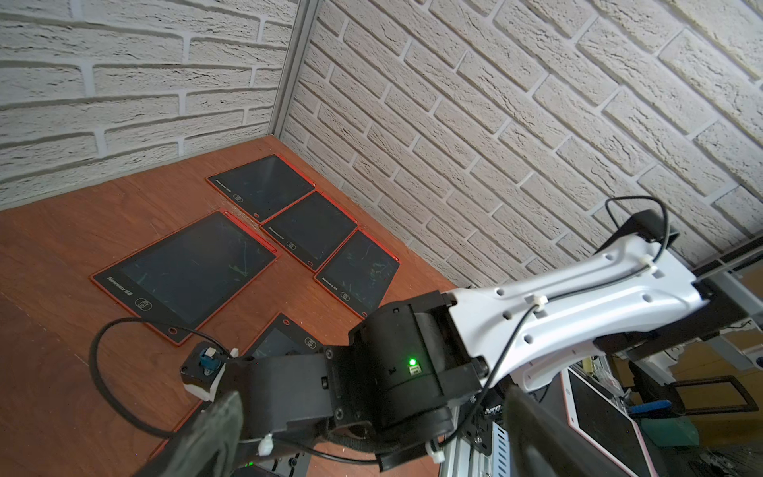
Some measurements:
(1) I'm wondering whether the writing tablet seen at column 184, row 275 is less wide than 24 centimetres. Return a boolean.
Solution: True
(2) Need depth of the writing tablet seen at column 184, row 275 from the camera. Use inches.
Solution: 16.0 inches.
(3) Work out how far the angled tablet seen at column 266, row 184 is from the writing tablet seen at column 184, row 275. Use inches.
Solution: 10.7 inches.
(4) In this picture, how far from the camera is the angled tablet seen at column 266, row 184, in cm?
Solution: 61.4 centimetres.
